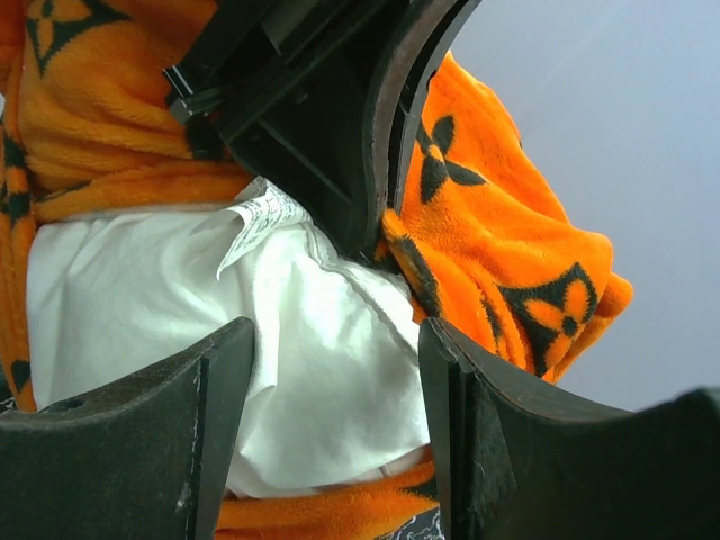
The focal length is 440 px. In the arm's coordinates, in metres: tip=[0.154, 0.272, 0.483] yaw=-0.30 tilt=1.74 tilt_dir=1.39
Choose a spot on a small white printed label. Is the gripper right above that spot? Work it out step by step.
Small white printed label: at (264, 219)
Where the gripper would land: (317, 345)
Error right in the picture ~ -0.035 m
Error up in the picture ~ 0.027 m
Picture right, in the arm's axes = (cos(yaw), sin(yaw)) = (cos(-0.30), sin(-0.30)) = (0.955, -0.296)
Picture up, in the arm's axes = (-sin(yaw), cos(yaw)) = (0.296, 0.955)
Move = error right * picture right + error up * picture up = -0.035 * (0.955, -0.296) + 0.027 * (0.296, 0.955) = (-0.025, 0.036) m
Goal = tip + move = (0.154, 0.272) + (-0.025, 0.036) = (0.129, 0.308) m
Length of the move = sqrt((-0.025)**2 + 0.036**2) = 0.044 m
Lined up (within 0.02 m)? 0.044 >= 0.02, so no
